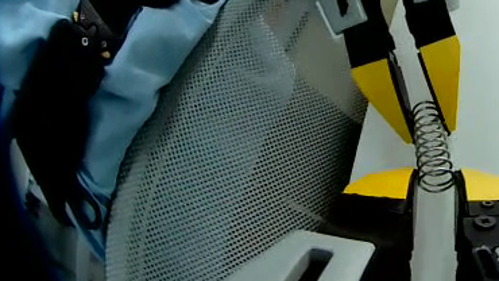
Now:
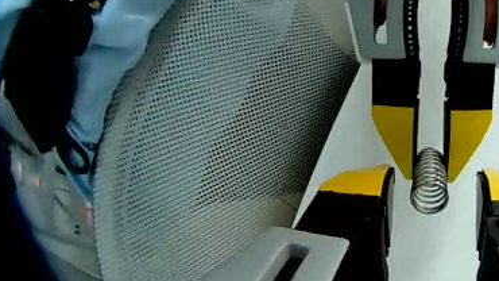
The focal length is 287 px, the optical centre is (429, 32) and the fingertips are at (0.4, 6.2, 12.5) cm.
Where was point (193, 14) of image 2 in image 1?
[198, 80]
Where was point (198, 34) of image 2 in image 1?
[205, 98]
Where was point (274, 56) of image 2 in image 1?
[282, 121]
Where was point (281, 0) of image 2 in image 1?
[279, 70]
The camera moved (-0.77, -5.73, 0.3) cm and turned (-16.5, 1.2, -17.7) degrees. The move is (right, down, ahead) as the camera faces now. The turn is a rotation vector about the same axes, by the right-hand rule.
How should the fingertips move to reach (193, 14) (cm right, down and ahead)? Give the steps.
In image 1: (198, 80)
Lens distortion: large, but it has little effect on this depth
Without the rotation = (198, 80) rotated by (16.5, -1.2, 17.7) degrees = (190, -79)
Disparity in y = -79 - 14 = -93 px
Pixels from centre = -79 - 32 = -111 px
Depth = (focal length * move down - pixels from centre * move ahead) / disparity = (287 * (-5.73) - (-111) * 0.3) / (-93) = (-1644.51 - (-33.3)) / (-93) = -1611.21 / (-93) = 17.3 cm
Right of the camera ≈ -19.1 cm
Down from the camera ≈ -1.5 cm
From the fingertips = (right, down, depth) - fingertips = (-19.1, -1.5, 17.3) - (0.4, 6.2, 12.5) = (-19.5, -7.7, 4.8) cm
Between the fingers? no
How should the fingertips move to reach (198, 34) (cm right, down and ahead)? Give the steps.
In image 1: (205, 98)
Lens distortion: large, but it has little effect on this depth
Without the rotation = (205, 98) rotated by (16.5, -1.2, 17.7) degrees = (196, -58)
Disparity in y = -58 - 34 = -92 px
Pixels from centre = -58 - 32 = -90 px
Depth = (focal length * move down - pixels from centre * move ahead) / disparity = (287 * (-5.73) - (-90) * 0.3) / (-92) = (-1644.51 - (-27)) / (-92) = -1617.51 / (-92) = 17.6 cm
Right of the camera ≈ -18.6 cm
Down from the camera ≈ 0.2 cm
From the fingertips = (right, down, depth) - fingertips = (-18.6, 0.2, 17.6) - (0.4, 6.2, 12.5) = (-19.0, -6.0, 5.1) cm
Between the fingers? no
